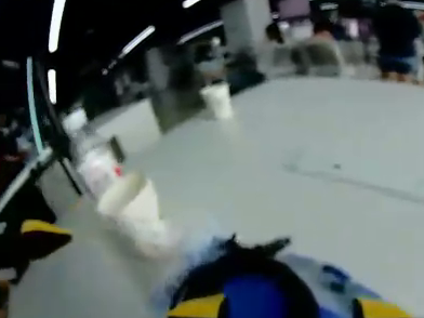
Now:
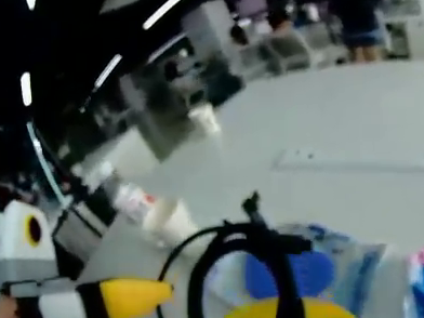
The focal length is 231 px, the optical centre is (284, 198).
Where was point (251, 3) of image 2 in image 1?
[294, 7]
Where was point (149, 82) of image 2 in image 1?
[177, 61]
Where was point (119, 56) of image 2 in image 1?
[152, 28]
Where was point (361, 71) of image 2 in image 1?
[401, 90]
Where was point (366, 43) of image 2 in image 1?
[400, 69]
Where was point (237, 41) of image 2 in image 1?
[272, 39]
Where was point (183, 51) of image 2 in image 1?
[216, 39]
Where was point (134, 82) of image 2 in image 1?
[163, 58]
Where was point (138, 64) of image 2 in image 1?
[169, 41]
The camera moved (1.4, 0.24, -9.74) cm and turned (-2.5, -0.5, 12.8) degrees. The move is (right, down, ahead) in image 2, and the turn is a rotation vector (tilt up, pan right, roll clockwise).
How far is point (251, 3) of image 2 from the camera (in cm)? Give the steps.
In image 1: (294, 7)
Lens distortion: too large to triangulate
Estimated depth ≈ 228.6 cm
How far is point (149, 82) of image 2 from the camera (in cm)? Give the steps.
In image 1: (177, 61)
Lens distortion: too large to triangulate
Estimated depth ≈ 400.4 cm
